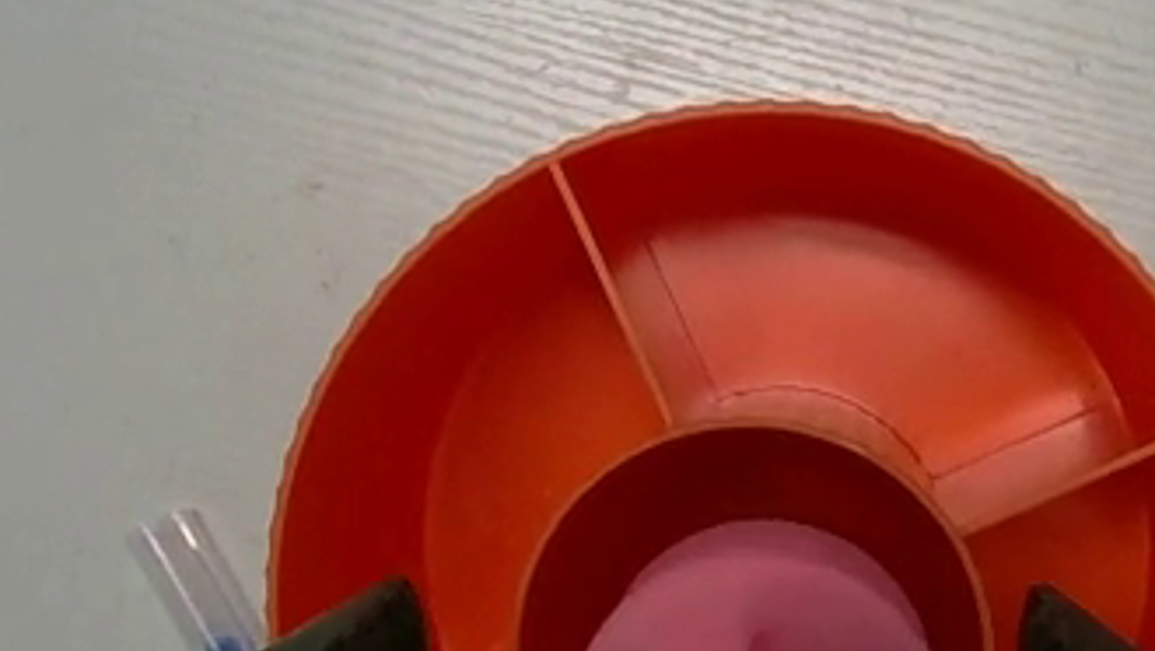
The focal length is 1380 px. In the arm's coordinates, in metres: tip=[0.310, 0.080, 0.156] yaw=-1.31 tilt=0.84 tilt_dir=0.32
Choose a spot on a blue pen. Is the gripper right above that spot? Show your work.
Blue pen: pixel (180, 554)
Going straight down, the gripper lands at: (716, 614)
Gap right in the image ≈ -0.134 m
Gap up in the image ≈ -0.014 m (as if seen from straight overhead; perspective puts the point's pixel above the landing spot)
Image right, in the arm's axes = (cos(yaw), sin(yaw)) = (cos(-1.31), sin(-1.31)) = (0.258, -0.966)
Image up, in the arm's axes = (-sin(yaw), cos(yaw)) = (0.966, 0.258)
Move = gap right × image right + gap up × image up = -0.134 × (0.258, -0.966) + (-0.014) × (0.966, 0.258) = (-0.048, 0.126) m
Target = tip + move = (0.310, 0.080) + (-0.048, 0.126) = (0.262, 0.206) m
Length of the move = √((-0.048)² + 0.126²) = 0.135 m
Lined up (within 0.02 m)? 0.135 ≥ 0.02, so no
